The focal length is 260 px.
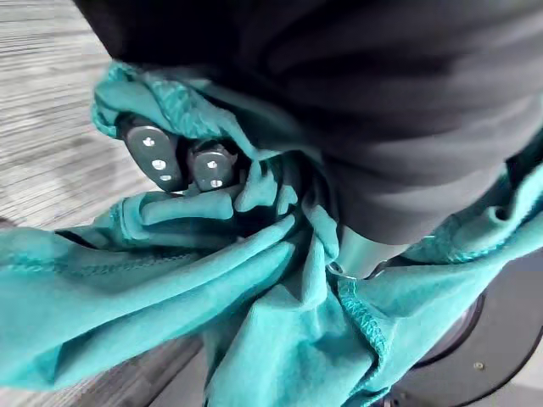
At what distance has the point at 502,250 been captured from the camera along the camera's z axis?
86 mm

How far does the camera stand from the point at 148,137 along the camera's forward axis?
3.26 inches

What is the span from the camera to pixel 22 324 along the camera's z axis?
75 millimetres

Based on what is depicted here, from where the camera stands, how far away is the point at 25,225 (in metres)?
0.48

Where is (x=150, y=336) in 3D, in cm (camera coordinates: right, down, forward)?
(-4.1, 4.1, 8.4)

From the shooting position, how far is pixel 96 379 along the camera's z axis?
0.54m

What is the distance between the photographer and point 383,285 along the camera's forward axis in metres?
0.11

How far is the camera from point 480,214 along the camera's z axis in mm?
83

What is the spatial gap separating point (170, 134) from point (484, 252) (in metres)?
0.11

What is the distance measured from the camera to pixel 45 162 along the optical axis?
20.27 inches

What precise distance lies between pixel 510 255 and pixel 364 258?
50 millimetres

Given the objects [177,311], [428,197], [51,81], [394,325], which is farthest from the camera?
[51,81]

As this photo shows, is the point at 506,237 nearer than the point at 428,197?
No

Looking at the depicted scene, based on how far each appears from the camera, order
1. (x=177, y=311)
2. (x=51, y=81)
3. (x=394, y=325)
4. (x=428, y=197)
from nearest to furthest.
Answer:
(x=428, y=197) < (x=177, y=311) < (x=394, y=325) < (x=51, y=81)

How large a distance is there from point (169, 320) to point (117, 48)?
78 mm

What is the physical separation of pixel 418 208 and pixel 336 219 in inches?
0.89

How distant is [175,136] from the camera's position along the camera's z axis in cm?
8.0

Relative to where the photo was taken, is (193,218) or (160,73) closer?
(160,73)

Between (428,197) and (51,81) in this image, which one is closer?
(428,197)

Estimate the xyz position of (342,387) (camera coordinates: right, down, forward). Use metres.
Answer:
(0.024, 0.065, 0.095)

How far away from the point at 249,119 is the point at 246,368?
80mm

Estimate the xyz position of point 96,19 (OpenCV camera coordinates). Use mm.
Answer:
(-43, -45, 61)

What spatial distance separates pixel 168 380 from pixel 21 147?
1.977ft
